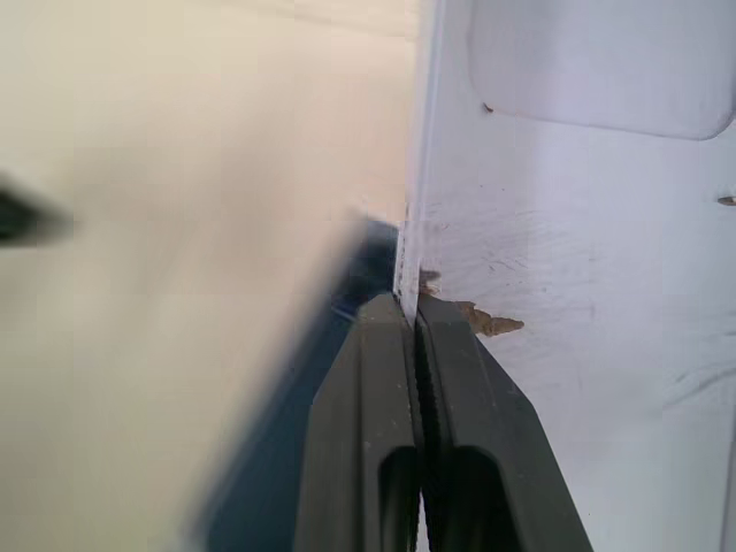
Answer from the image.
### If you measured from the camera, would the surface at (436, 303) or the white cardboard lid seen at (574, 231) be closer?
surface at (436, 303)

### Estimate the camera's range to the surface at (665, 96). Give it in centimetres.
13.6

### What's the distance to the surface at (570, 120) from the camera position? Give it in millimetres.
126

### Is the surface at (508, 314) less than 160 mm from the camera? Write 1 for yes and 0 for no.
1

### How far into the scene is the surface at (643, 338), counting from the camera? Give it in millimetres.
123

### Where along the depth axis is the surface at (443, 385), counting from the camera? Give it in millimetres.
65

